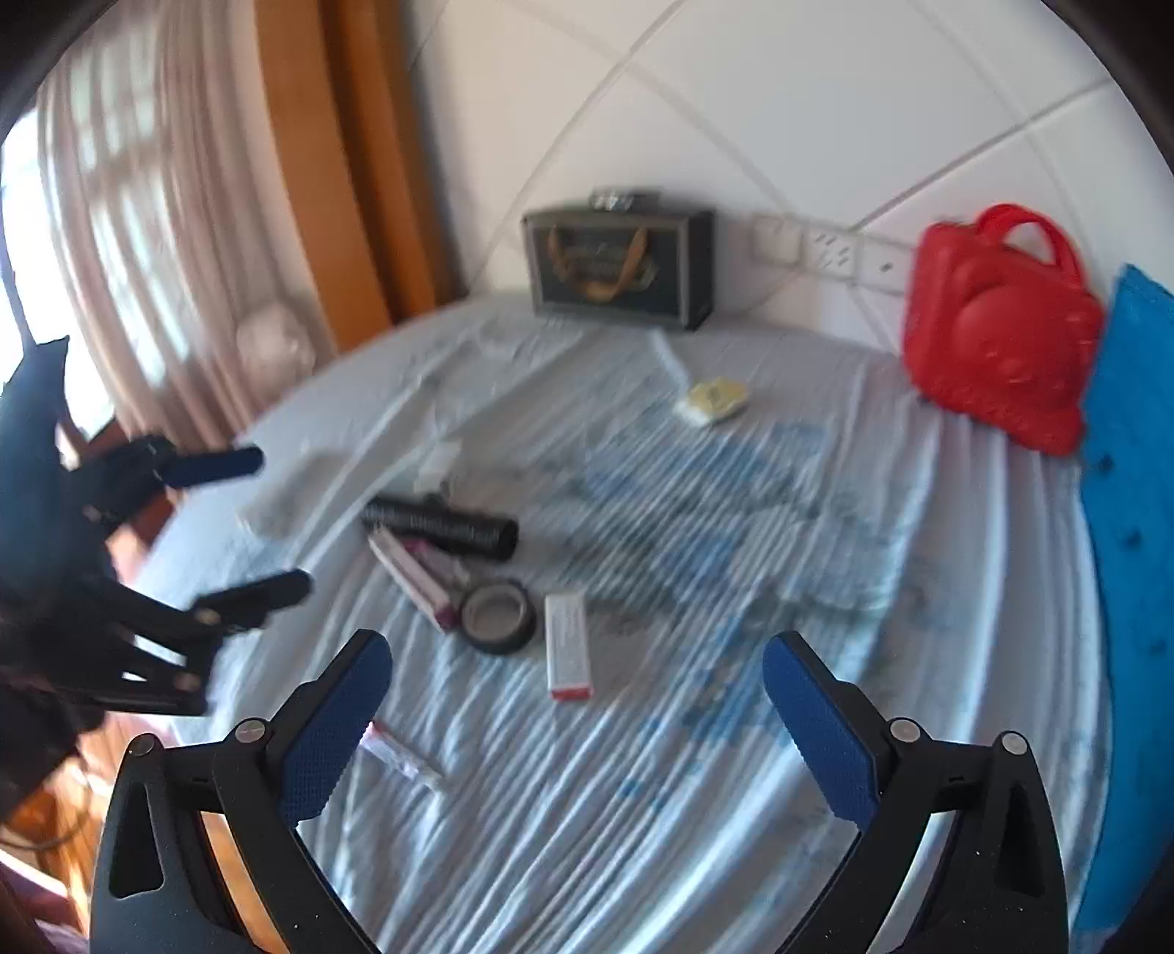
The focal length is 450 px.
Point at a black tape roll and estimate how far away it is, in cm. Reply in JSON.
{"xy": [500, 617], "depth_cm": 30.9}
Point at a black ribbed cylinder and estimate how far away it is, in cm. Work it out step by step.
Position in the image: (441, 525)
Opposite edges: (434, 546), (447, 502)
Size in the image = √((447 - 434)² + (546 - 502)²) = 46 px
Actual size ≈ 3.8 cm
Distance = focal length × actual size / size in the image = 450 × 3.8 / 46 = 37.2 cm
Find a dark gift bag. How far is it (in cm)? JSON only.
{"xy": [621, 261], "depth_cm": 57.1}
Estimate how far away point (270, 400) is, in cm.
123.5
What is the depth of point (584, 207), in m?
0.58
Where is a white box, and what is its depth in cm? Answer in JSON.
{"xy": [567, 646], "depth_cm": 27.7}
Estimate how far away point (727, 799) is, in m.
0.20
